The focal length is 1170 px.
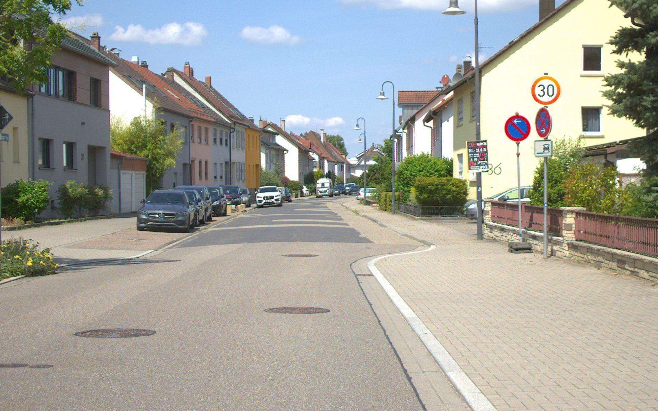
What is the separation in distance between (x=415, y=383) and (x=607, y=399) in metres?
1.68

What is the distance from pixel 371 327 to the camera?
12.9 meters

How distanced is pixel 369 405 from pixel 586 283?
981 cm

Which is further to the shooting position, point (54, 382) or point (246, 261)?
point (246, 261)

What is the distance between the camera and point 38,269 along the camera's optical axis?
69.3 feet

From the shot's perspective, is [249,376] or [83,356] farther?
[83,356]

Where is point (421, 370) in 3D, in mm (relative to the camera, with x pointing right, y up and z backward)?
(804, -1438, -10039)

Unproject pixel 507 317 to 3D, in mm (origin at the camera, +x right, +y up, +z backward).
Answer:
(2060, -1320, -13420)

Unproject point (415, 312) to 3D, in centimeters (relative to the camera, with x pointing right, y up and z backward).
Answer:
(107, -135, -1430)

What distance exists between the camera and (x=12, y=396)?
28.2ft

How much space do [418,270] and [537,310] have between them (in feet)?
23.0

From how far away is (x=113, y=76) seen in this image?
60.4m

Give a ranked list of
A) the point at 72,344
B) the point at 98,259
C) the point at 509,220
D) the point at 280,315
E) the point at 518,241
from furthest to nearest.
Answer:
the point at 509,220 > the point at 518,241 > the point at 98,259 > the point at 280,315 > the point at 72,344

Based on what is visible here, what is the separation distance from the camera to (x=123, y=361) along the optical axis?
10161mm

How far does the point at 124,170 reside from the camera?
6467 centimetres

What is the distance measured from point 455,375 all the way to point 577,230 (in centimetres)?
1332

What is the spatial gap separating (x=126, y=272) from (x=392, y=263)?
201 inches

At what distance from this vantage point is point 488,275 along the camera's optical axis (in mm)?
19653

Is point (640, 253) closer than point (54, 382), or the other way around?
point (54, 382)

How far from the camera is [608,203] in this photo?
24.0 meters

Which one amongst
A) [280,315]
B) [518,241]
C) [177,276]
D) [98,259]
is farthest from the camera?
[518,241]

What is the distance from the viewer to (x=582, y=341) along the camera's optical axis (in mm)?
11272

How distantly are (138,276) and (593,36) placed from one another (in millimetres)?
36569
